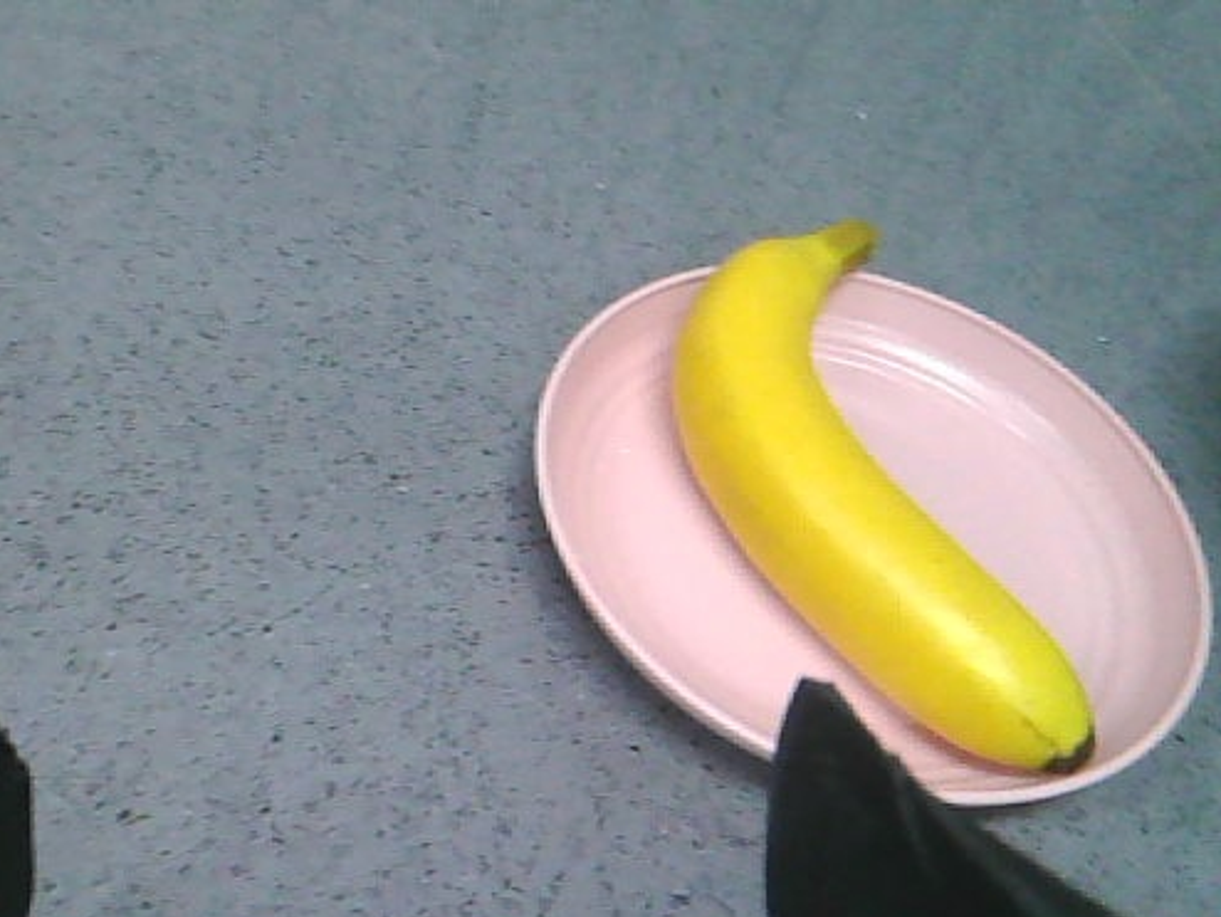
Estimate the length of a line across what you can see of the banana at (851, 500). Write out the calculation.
Physical size ≈ 16.7 cm
Edges: (739, 252), (965, 749)
Apparent size = √((965 − 739)² + (749 − 252)²) = 546 px
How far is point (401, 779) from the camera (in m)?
0.310
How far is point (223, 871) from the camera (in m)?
0.290
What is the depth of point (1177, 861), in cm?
32.2
